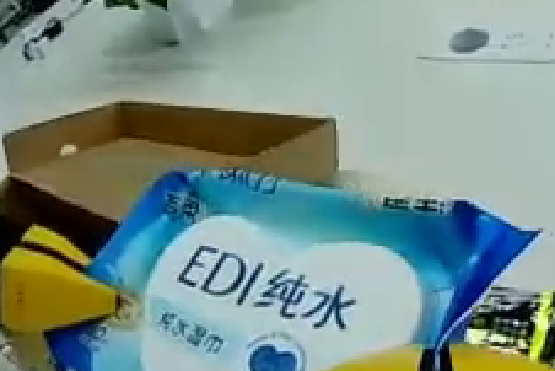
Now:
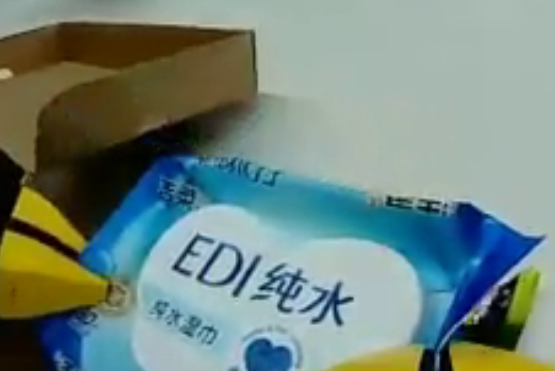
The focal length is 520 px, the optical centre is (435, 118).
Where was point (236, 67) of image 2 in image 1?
[321, 150]
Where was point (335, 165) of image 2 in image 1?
hidden
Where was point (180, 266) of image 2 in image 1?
moved
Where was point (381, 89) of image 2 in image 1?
[444, 164]
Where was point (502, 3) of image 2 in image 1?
[532, 86]
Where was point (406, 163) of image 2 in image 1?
hidden
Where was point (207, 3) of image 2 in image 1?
[258, 85]
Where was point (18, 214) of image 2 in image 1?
moved
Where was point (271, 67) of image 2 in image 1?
[339, 146]
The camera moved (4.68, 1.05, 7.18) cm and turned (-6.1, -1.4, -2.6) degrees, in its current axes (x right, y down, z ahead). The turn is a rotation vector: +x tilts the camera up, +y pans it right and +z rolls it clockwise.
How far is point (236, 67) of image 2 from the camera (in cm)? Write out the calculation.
Match in image 1: (321, 150)
Lens distortion: too large to triangulate
Estimated depth ≈ 29.1 cm
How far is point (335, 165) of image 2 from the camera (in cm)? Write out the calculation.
Match in image 1: hidden, so can't triangulate
Estimated depth ≈ 26.9 cm
